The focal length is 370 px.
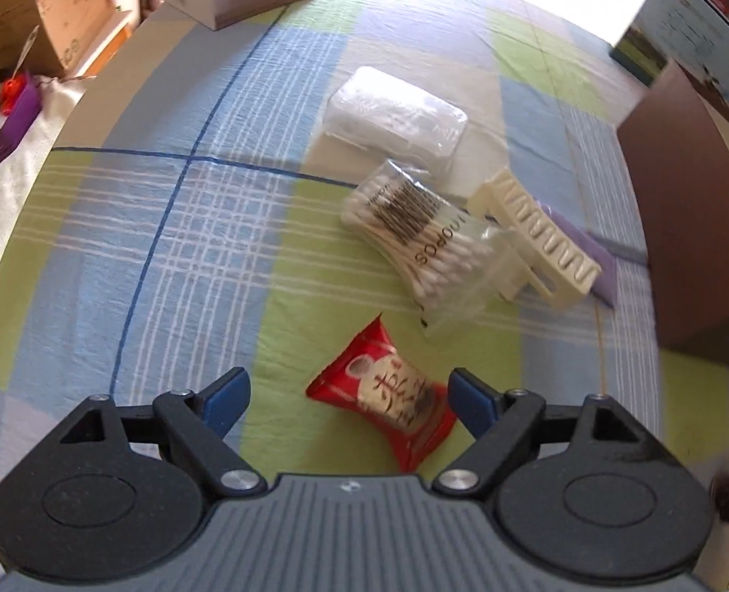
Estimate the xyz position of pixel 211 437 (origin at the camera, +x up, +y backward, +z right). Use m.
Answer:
(-0.032, -0.074, -0.034)

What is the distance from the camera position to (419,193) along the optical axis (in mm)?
188

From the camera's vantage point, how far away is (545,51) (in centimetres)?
34.7

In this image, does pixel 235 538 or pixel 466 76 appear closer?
pixel 235 538

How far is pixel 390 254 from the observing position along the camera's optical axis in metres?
0.196

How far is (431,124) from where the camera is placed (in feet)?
0.712

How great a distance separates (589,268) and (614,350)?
0.083m

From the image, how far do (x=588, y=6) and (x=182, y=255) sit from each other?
6.020 feet

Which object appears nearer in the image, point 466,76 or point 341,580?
point 341,580

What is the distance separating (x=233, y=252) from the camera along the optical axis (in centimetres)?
19.5

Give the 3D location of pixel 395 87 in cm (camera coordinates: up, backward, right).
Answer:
(14.0, -22.3, 2.2)

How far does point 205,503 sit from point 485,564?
0.046 meters

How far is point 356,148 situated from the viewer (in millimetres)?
233

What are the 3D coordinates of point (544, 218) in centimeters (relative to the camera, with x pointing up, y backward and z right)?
(4.4, -19.4, 10.4)

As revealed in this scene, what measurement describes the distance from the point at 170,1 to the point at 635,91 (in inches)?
24.33

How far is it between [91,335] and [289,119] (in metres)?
0.187

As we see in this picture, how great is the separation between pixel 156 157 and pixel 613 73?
1.897 ft

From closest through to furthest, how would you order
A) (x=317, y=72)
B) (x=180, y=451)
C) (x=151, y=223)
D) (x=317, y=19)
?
1. (x=180, y=451)
2. (x=151, y=223)
3. (x=317, y=72)
4. (x=317, y=19)

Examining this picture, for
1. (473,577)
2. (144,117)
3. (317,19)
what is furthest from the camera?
(317,19)

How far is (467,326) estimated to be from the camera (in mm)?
206

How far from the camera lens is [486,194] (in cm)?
19.2

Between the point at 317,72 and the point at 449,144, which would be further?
the point at 317,72

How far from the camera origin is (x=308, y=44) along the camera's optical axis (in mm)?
266
